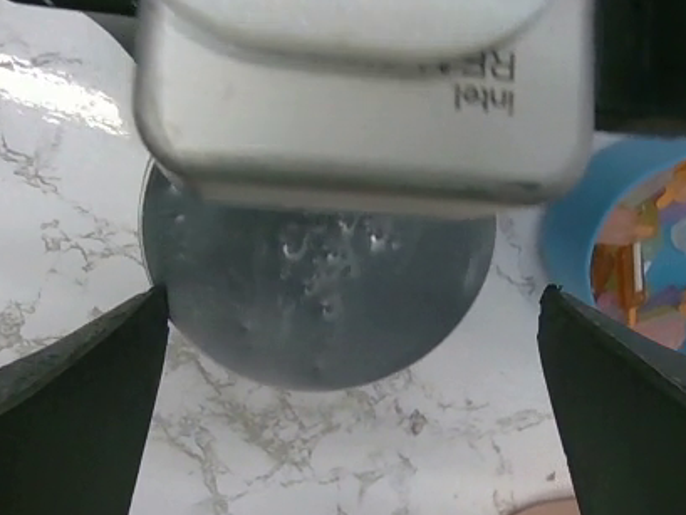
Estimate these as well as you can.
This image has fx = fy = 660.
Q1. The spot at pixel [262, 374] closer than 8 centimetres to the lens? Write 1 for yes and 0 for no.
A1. 0

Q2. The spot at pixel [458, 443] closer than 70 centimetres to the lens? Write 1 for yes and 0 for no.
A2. 1

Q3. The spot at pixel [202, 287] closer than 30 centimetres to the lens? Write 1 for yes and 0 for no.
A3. 1

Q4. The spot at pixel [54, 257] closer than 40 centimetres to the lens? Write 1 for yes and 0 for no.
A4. 1

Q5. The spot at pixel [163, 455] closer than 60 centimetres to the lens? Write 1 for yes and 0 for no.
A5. 1

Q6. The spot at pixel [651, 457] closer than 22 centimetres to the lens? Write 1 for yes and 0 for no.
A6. 1

